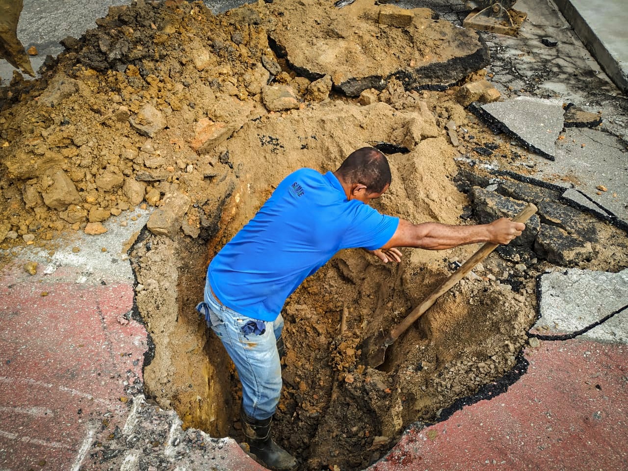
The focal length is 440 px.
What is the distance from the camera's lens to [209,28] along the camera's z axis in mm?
4184

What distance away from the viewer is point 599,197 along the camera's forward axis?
3410 millimetres

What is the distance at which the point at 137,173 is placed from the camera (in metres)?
3.32

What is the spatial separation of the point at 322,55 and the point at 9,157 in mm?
2936

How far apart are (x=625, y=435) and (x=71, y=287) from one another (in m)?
3.23

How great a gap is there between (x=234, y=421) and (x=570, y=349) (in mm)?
2367

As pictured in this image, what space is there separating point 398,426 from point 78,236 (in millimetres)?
2485

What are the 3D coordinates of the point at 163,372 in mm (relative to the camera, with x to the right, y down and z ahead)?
(-898, 816, 2600)

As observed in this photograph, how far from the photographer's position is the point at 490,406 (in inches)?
89.8

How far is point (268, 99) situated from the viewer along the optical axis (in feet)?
13.1

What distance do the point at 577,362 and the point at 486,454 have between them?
0.78 meters

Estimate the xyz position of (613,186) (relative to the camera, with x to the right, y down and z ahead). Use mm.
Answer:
(2427, -396, 3529)

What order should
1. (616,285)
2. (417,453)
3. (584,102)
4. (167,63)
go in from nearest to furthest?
(417,453)
(616,285)
(167,63)
(584,102)

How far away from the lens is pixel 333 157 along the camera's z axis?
3682 millimetres

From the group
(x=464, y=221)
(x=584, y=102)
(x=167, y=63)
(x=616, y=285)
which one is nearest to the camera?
(x=616, y=285)

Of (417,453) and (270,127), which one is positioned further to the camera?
(270,127)

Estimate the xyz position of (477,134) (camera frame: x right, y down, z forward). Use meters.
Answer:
(1.51, -0.93, 4.01)

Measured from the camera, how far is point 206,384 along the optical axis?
118 inches

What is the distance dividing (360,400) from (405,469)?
0.81 meters

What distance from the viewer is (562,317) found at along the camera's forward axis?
2.58m

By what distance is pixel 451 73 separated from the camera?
15.2ft

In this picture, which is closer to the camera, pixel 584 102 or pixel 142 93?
pixel 142 93
